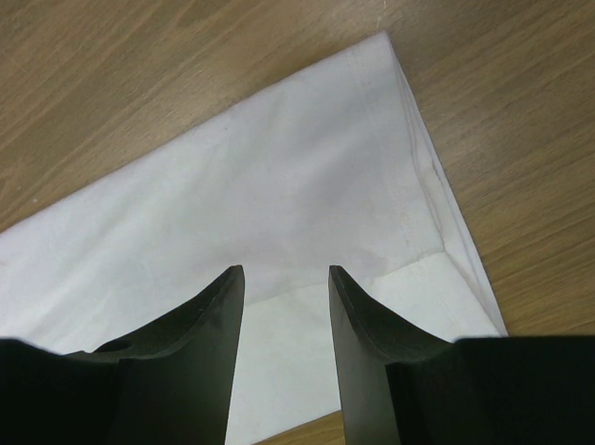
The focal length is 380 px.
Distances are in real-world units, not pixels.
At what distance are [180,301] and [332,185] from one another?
128 mm

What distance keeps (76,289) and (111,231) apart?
56mm

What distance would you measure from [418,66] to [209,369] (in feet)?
0.547

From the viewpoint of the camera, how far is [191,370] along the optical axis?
0.080 metres

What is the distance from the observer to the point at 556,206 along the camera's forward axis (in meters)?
0.206

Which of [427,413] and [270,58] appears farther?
[270,58]

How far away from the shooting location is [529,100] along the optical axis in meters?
0.186

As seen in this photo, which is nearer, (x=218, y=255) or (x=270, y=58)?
(x=270, y=58)

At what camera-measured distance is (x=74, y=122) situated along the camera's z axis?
209 millimetres

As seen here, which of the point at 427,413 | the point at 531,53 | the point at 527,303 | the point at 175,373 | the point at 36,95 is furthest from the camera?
the point at 527,303

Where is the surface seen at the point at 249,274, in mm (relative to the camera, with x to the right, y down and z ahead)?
(-30, 33, 237)

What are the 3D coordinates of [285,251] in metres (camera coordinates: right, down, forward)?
(-0.007, 0.018, 0.229)

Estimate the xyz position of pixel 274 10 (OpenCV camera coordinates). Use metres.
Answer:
(-0.011, -0.102, 0.179)

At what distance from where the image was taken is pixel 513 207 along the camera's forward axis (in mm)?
208

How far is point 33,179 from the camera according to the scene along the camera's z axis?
22.4 centimetres

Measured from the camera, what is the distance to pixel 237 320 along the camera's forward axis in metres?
0.134

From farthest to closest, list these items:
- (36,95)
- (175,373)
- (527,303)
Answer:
1. (527,303)
2. (36,95)
3. (175,373)

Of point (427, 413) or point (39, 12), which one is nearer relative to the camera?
point (427, 413)

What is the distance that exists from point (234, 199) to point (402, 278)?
112 millimetres

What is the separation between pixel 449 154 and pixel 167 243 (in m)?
0.172

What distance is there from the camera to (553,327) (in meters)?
0.237

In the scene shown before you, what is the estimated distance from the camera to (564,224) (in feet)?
0.688
